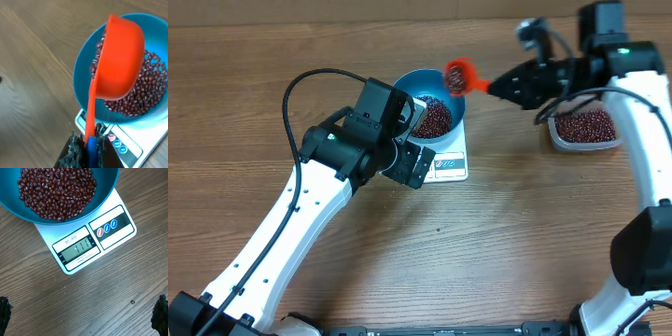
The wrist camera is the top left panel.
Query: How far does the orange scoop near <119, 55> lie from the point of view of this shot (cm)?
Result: The orange scoop near <119, 55> sits about 13 centimetres away.
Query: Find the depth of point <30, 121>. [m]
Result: 0.49 metres or so.
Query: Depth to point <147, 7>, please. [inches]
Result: Estimated at 15 inches.
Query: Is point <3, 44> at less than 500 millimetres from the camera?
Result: no
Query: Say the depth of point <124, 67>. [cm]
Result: Its depth is about 13 centimetres.
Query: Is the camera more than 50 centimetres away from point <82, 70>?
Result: no
